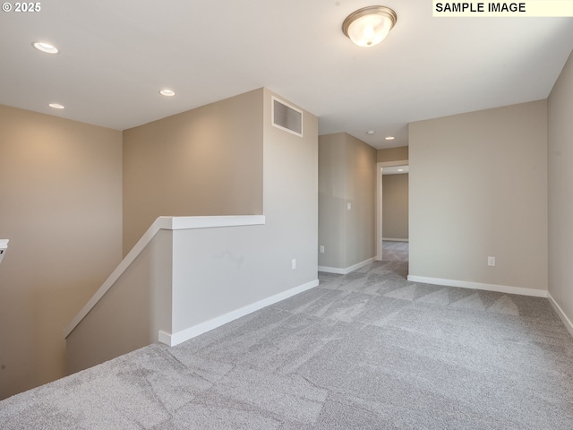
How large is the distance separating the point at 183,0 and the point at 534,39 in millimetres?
2567

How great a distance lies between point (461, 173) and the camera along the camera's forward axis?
3.96m

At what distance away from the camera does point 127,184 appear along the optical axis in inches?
187

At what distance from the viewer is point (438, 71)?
272 centimetres

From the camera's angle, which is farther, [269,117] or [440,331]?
[269,117]

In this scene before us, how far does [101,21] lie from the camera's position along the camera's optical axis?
2029 mm

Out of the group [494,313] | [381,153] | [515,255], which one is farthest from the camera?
[381,153]

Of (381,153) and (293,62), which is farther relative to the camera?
(381,153)

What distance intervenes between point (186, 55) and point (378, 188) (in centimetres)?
479

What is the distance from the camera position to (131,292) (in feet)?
8.43

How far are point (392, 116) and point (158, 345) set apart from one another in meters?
3.89

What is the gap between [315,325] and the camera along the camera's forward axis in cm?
259

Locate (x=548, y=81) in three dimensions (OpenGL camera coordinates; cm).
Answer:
(265, 135, -293)

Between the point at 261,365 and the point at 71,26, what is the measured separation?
2.73m

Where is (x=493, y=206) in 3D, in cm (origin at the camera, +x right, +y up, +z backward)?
(268, 11, -374)

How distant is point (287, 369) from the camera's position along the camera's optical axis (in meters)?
1.86

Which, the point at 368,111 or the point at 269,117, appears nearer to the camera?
the point at 269,117

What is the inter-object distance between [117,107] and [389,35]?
3308 mm

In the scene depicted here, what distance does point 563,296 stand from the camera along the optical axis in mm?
2664

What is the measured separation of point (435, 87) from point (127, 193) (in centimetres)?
462

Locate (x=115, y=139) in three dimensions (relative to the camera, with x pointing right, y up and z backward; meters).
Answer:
(-2.79, 1.23, -4.71)

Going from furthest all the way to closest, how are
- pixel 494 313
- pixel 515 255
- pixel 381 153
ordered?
1. pixel 381 153
2. pixel 515 255
3. pixel 494 313

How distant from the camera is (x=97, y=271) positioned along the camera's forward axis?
4453 millimetres
